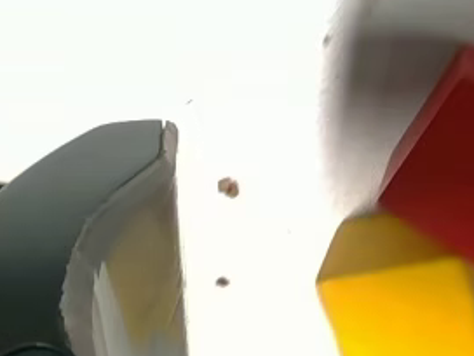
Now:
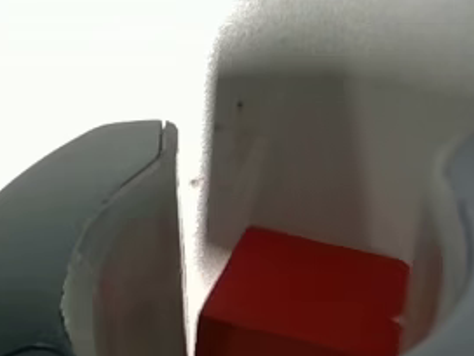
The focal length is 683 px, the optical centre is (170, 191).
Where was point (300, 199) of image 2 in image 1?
[419, 44]
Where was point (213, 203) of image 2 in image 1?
[342, 58]
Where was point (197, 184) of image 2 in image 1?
[328, 42]
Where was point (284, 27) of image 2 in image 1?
out of view
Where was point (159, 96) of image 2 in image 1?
out of view
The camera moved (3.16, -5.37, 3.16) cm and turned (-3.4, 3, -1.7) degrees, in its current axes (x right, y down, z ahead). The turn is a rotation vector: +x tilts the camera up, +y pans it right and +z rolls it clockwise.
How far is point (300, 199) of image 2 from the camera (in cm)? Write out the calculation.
Same point in image 1: (419, 44)
Lens distortion: small
Corrected for the turn = (419, 44) rotated by (3.4, -3, 1.7) degrees = (387, 11)
Parallax in y = 11 − 199 = -188 px
Pixels from centre = 11 − 191 = -180 px
Depth = (focal length × move down − pixels from centre × move ahead) ÷ parallax = (683 × (-5.37) − (-180) × 3.16) ÷ (-188) = (-3667.71 − (-568.8)) ÷ (-188) = -3098.91 ÷ (-188) = 16.5 cm
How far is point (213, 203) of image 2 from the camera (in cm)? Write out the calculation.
Same point in image 1: (342, 58)
Lens distortion: small
Corrected for the turn = (342, 58) rotated by (3.4, -3, 1.7) degrees = (311, 22)
Parallax in y = 22 − 203 = -181 px
Pixels from centre = 22 − 191 = -169 px
Depth = (focal length × move down − pixels from centre × move ahead) ÷ parallax = (683 × (-5.37) − (-169) × 3.16) ÷ (-181) = (-3667.71 − (-534.04)) ÷ (-181) = -3133.67 ÷ (-181) = 17.3 cm
